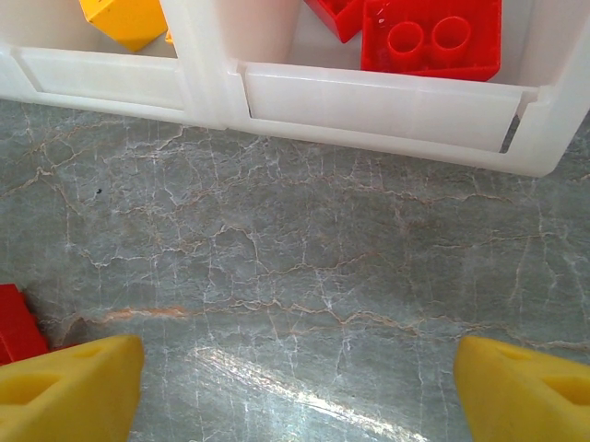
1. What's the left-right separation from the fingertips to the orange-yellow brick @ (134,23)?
8.3cm left
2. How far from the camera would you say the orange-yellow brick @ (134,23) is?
~17.9cm
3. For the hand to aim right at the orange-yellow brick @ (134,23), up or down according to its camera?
up
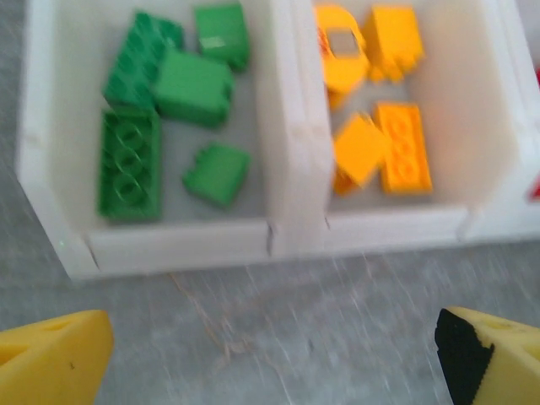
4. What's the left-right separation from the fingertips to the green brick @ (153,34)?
7.6cm left
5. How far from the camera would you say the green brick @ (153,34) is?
~21.1cm
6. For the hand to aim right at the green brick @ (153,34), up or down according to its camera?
up
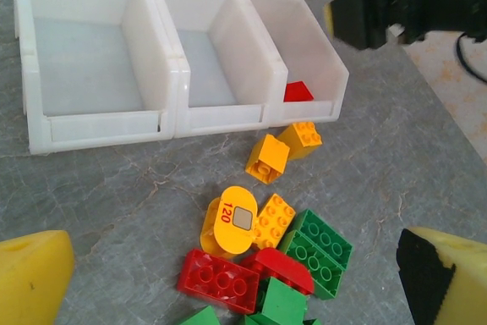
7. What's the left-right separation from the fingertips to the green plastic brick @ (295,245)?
6.3cm right
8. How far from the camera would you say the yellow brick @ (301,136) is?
~38.5cm
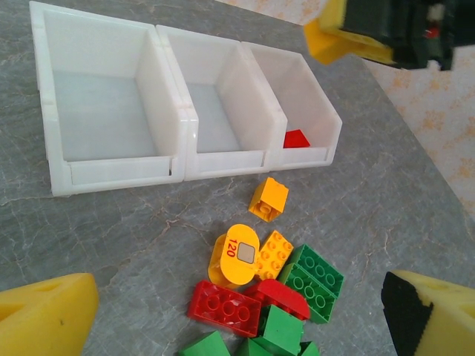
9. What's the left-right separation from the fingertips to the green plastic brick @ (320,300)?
9.3cm right
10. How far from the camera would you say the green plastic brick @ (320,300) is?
~32.2cm
